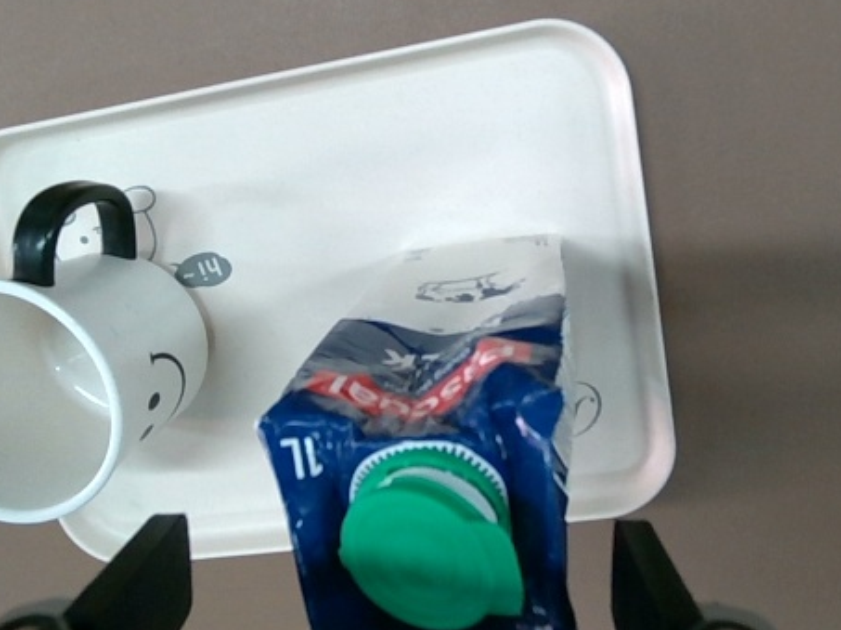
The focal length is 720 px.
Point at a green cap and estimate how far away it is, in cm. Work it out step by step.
Pixel: (427, 551)
Endpoints: (339, 554), (507, 522)
Span in the image = √((507 - 339)² + (554 - 522)²) = 171 px
Physical span ≈ 3.2 cm
Distance = focal length × physical span / span in the image = 720 × 3.2 / 171 = 13.5 cm
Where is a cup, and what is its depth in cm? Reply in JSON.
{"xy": [25, 383], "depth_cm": 32.4}
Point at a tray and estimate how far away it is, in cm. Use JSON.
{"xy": [275, 184], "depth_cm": 32.6}
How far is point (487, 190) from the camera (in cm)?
31.5
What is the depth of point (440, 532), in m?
0.129
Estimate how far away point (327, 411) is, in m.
0.145
